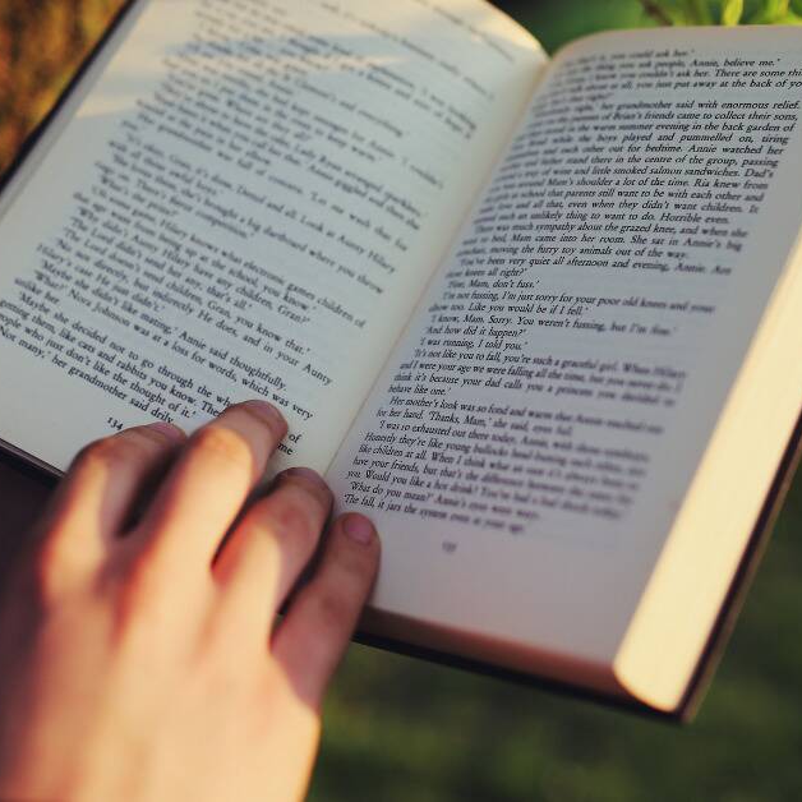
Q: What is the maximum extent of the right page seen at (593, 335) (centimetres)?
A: 19 centimetres
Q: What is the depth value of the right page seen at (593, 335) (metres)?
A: 0.40 metres
